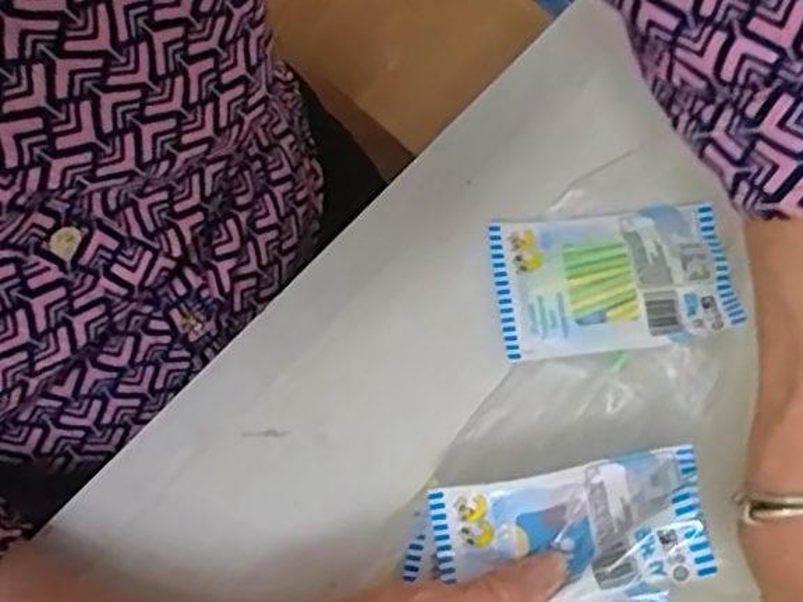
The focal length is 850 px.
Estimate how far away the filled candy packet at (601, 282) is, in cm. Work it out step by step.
Edge pixels: (495, 291), (728, 267)
Actual span: about 10.4 cm
Apparent span = sqrt((728 - 495)^2 + (291 - 267)^2) = 234 px
Depth = focal length * actual span / apparent span = 850 * 10.4 / 234 = 37.8 cm
